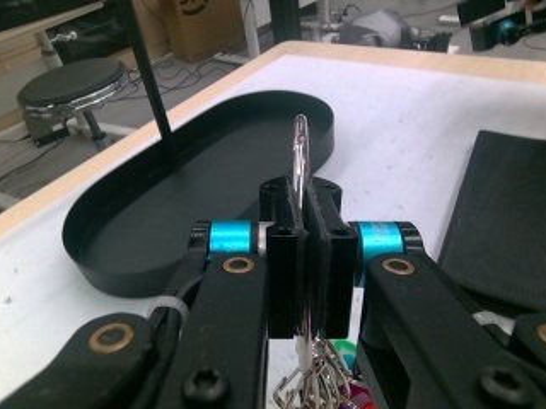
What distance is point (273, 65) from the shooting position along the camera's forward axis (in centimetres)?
59.4

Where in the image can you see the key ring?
(299, 161)

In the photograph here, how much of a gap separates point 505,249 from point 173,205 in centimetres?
27.1

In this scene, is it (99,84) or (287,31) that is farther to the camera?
(287,31)

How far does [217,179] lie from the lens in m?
0.374

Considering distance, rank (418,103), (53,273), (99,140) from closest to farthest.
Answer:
(53,273)
(418,103)
(99,140)

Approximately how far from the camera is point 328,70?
544 mm

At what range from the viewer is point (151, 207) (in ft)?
1.162

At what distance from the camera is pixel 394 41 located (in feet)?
5.852

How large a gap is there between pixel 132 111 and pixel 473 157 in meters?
2.050

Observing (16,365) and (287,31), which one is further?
(287,31)

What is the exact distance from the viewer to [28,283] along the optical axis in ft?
0.988

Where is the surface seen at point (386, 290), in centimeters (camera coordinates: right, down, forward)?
(2.0, 1.6, 6.7)

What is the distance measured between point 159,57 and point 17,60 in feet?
4.025

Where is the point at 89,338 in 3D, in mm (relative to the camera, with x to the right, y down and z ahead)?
(-29, 21, 57)

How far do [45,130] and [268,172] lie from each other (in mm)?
2021

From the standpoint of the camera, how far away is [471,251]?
24.6 cm

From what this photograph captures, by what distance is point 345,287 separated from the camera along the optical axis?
0.265 feet
